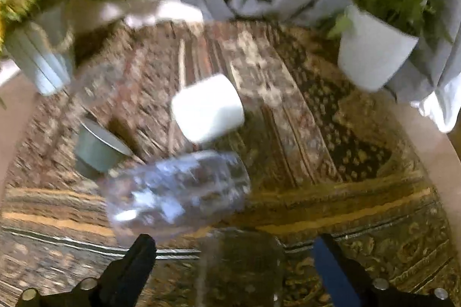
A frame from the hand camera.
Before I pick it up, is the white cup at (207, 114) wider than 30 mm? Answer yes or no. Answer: Yes
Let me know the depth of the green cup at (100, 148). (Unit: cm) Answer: 20.9 cm, roughly.
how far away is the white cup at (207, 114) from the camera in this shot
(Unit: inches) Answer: Roughly 9.7 in.
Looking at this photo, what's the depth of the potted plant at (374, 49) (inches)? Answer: 11.9 in.
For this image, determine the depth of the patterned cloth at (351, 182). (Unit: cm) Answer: Roughly 27.3 cm.
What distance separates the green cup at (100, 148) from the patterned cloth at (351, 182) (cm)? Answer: About 29.6 cm.
